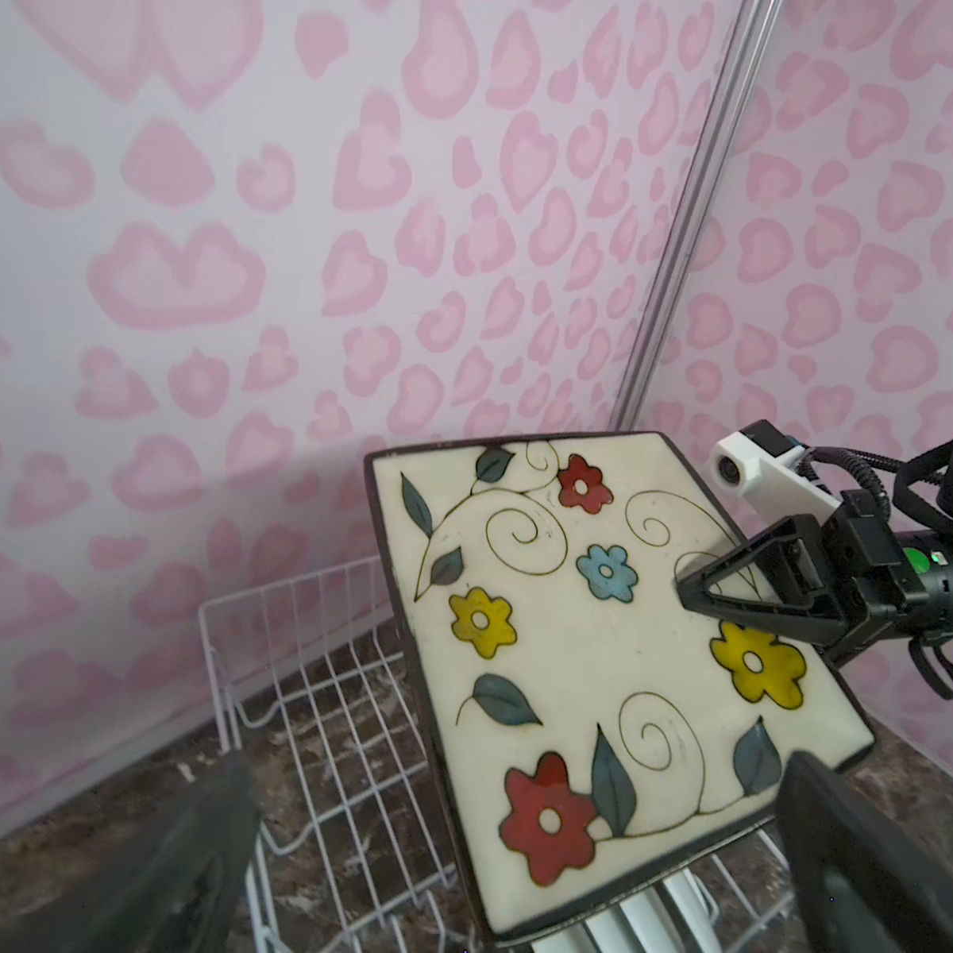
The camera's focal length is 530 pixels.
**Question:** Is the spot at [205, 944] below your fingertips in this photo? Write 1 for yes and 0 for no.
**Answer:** 1.

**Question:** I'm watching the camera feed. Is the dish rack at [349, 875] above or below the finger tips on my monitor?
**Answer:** Below.

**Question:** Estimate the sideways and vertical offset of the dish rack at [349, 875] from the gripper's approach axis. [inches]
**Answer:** Left: 5.2in; down: 14.6in.

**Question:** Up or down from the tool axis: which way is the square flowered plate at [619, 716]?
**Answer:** Down.

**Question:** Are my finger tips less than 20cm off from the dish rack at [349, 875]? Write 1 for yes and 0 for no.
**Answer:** 0

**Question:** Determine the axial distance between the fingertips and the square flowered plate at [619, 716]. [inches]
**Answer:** Approx. 4.2in.

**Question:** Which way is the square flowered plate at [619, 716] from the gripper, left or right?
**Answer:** Right.

